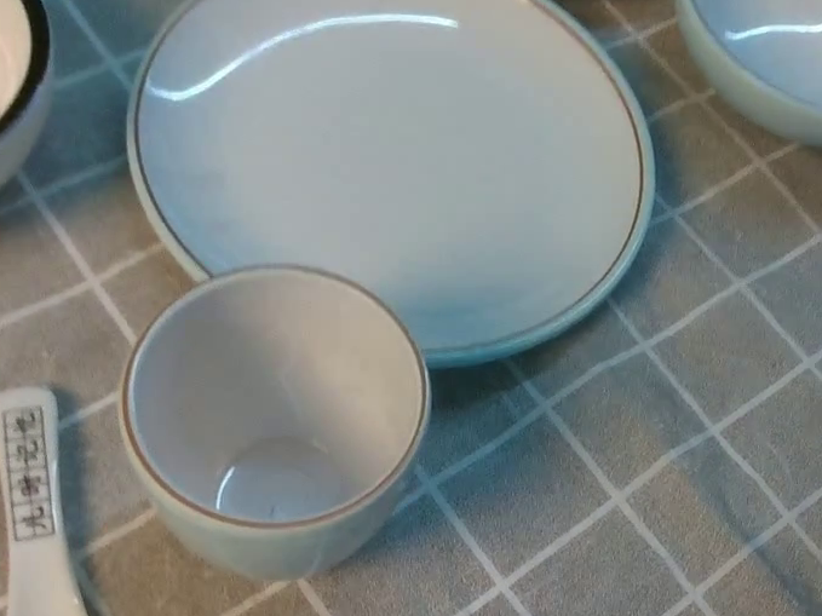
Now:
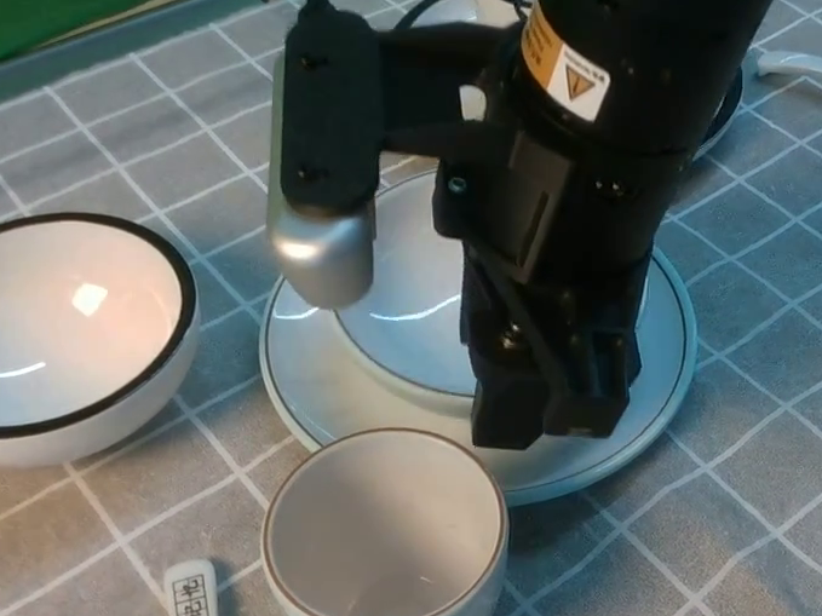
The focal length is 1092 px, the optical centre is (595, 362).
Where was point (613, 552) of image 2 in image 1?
[533, 433]
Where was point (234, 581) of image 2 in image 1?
[79, 418]
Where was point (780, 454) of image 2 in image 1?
[727, 339]
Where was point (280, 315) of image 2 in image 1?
[156, 88]
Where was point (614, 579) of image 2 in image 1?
[531, 464]
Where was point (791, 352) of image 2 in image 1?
[751, 221]
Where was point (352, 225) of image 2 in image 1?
moved
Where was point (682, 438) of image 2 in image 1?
[622, 308]
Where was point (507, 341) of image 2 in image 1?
moved
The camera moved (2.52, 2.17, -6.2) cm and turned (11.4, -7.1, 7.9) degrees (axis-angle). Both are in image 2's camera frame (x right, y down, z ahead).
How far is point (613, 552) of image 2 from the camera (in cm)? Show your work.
In image 1: (533, 433)
Lens distortion: small
With the camera's turn undone = (533, 433) rotated by (-11.4, 7.1, -7.9) degrees = (695, 656)
Shift in y = 656 - 552 = 104 px
Pixels from centre = 656 - 362 = 294 px
Depth = (focal length * move down - pixels from centre * move ahead) / shift = (1092 * 2.17 - 294 * (-6.2)) / 104 = (2369.64 - (-1822.8)) / 104 = 4192.44 / 104 = 40.3 cm
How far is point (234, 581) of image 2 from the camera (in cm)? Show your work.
In image 1: (79, 418)
Lens distortion: small
With the camera's turn undone = (79, 418) rotated by (-11.4, 7.1, -7.9) degrees = (248, 694)
Shift in y = 694 - 581 = 113 px
Pixels from centre = 694 - 362 = 332 px
Depth = (focal length * move down - pixels from centre * move ahead) / shift = (1092 * 2.17 - 332 * (-6.2)) / 113 = (2369.64 - (-2058.4)) / 113 = 4428.04 / 113 = 39.2 cm
